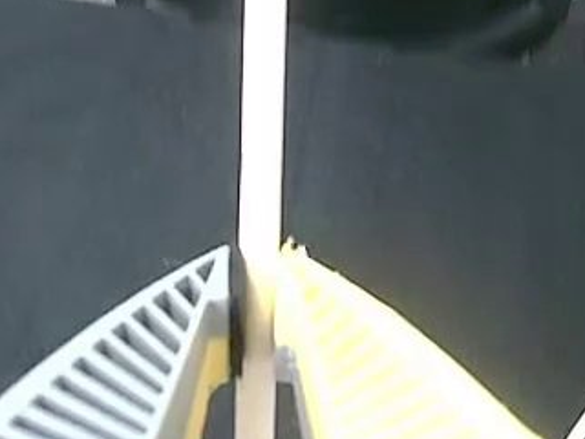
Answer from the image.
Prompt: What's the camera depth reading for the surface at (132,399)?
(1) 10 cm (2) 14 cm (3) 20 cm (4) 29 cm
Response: 1

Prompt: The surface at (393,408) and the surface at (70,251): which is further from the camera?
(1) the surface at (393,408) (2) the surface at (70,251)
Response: 2

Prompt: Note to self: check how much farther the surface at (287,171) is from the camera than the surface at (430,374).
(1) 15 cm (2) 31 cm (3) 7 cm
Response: 2

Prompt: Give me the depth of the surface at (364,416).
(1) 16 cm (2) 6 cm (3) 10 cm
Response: 3

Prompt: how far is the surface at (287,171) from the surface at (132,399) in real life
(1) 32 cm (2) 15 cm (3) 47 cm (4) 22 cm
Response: 1

